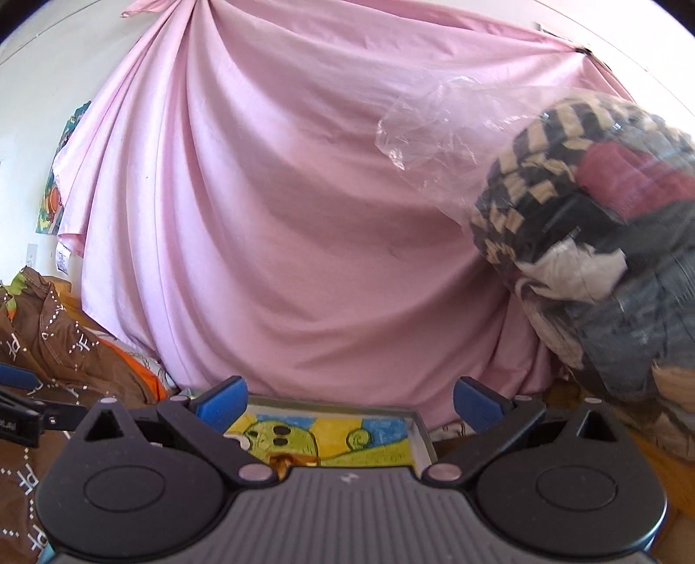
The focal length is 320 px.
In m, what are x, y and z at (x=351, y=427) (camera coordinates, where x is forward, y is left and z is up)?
(0.435, -0.001, -0.182)

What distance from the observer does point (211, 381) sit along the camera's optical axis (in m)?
0.467

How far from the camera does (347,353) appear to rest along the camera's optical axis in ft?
1.540

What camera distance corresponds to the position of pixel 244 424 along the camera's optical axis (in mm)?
420

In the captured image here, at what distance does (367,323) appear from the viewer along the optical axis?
1.541 feet

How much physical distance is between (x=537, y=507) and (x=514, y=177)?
1.050 feet

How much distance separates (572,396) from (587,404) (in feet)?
1.688

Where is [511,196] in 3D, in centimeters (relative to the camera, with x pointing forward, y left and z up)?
(28.3, -16.1, 10.5)

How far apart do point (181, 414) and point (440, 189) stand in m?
0.411

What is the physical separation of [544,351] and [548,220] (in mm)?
285

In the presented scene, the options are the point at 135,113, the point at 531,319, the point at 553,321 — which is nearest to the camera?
the point at 553,321

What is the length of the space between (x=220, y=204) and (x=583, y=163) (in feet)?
1.655

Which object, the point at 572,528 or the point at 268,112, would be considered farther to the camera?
the point at 268,112

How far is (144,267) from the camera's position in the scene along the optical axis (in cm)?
44.1

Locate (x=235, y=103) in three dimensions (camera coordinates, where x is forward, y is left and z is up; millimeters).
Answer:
(466, 206, 350)

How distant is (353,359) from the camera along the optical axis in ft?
1.543

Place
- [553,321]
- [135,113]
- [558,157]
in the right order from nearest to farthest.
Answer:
[558,157]
[553,321]
[135,113]

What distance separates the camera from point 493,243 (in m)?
0.342

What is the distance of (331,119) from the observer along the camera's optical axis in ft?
1.623

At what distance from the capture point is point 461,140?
1.169 feet

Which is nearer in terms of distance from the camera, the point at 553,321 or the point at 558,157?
the point at 558,157

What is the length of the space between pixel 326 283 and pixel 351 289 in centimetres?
3.9
